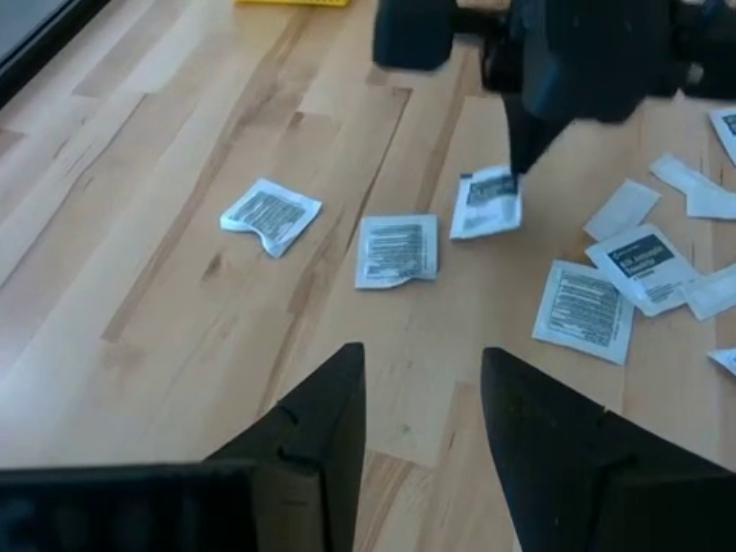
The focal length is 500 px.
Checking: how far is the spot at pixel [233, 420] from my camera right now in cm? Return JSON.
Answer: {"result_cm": 27}
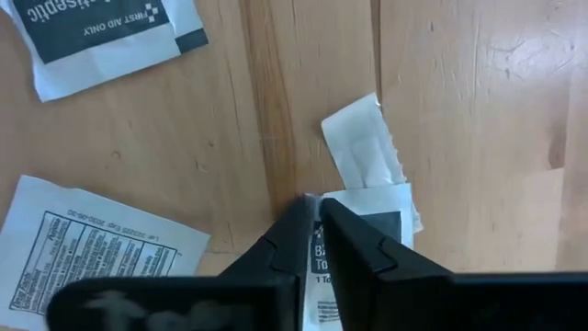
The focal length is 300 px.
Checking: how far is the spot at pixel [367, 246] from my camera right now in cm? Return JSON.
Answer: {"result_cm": 7}
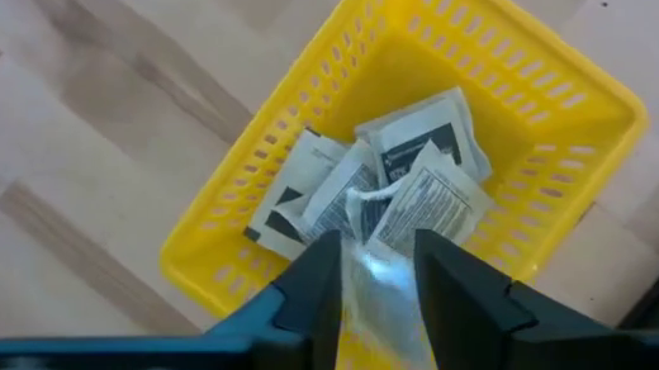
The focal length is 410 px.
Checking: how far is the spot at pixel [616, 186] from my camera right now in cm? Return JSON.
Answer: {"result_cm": 20}
